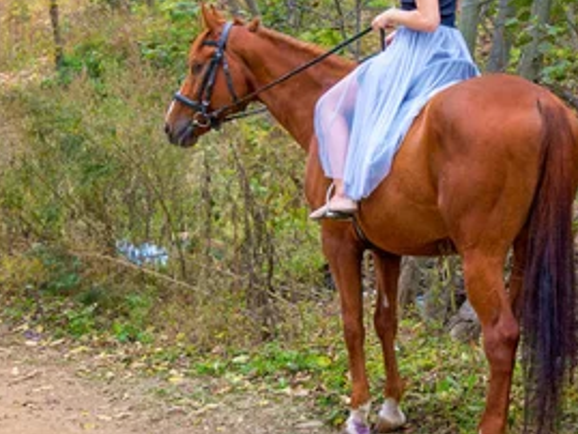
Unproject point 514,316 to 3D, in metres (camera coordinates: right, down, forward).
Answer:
(1.06, 0.47, 5.67)

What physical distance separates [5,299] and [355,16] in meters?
3.77

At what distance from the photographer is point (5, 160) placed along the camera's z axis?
37.0ft

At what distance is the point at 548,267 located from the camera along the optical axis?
5.32 metres

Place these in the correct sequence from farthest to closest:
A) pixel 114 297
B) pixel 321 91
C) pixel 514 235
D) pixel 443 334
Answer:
pixel 114 297 > pixel 443 334 > pixel 321 91 > pixel 514 235

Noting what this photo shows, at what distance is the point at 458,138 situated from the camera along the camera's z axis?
215 inches

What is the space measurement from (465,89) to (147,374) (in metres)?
3.62

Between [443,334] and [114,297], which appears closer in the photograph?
[443,334]

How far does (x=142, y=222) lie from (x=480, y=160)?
16.9 ft

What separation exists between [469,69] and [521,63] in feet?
4.45

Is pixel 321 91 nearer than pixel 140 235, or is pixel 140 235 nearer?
pixel 321 91

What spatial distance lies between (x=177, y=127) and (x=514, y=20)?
6.83 feet

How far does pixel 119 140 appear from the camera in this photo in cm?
1004

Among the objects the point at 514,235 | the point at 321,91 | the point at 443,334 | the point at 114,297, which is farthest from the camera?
the point at 114,297

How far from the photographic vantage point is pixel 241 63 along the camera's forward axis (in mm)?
6988

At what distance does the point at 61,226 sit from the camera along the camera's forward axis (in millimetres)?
10518

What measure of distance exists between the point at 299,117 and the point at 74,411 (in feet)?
7.44

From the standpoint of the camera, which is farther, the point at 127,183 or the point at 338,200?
the point at 127,183

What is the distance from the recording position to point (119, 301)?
9.87m

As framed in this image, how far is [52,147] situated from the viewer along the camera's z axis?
10521mm

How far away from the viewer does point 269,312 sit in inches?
340

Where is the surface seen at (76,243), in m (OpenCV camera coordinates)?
(-1.72, 0.21, 10.18)

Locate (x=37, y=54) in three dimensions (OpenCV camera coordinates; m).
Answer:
(-4.53, -2.95, 22.47)
